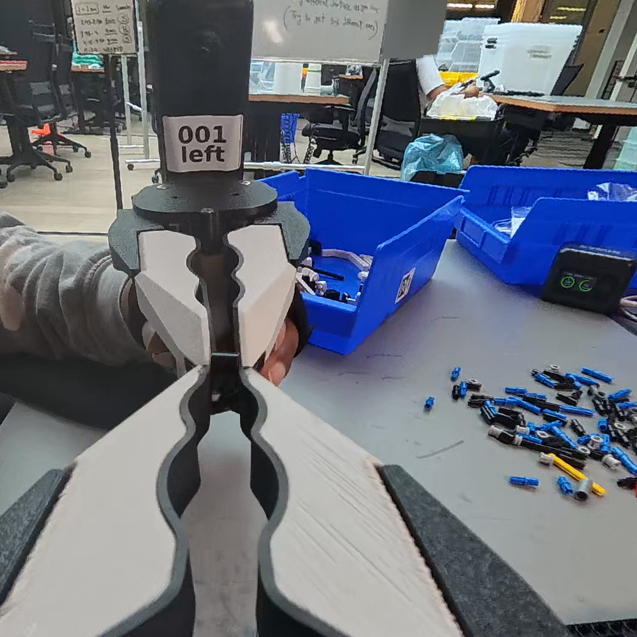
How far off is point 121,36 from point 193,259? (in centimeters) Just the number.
235.1
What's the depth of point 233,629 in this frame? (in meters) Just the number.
0.202
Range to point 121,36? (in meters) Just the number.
2.149
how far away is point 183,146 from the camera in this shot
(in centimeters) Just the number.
26.4
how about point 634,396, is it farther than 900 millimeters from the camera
no
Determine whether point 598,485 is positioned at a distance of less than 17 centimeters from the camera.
no
